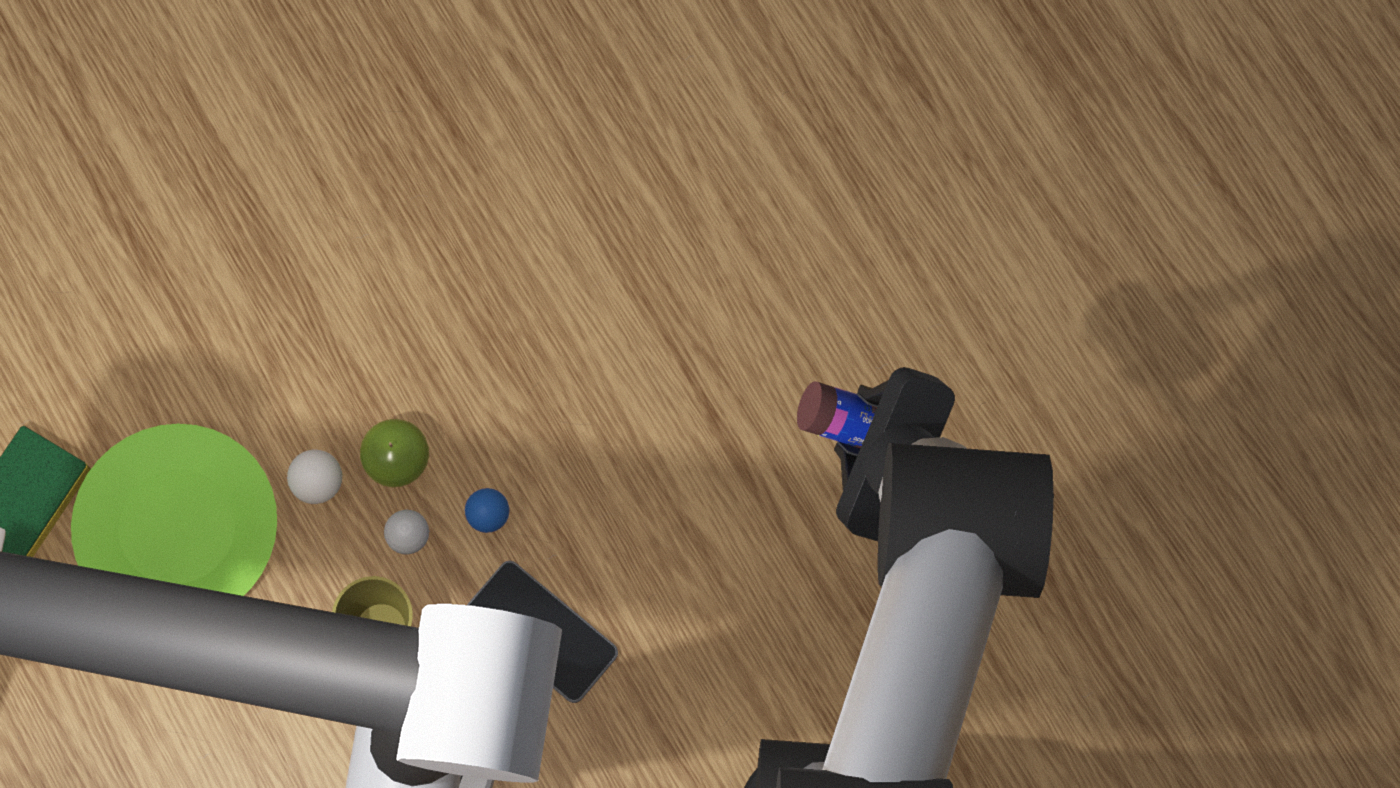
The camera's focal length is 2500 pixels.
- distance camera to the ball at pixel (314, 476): 237 cm
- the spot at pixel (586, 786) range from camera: 235 cm
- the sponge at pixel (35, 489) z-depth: 238 cm
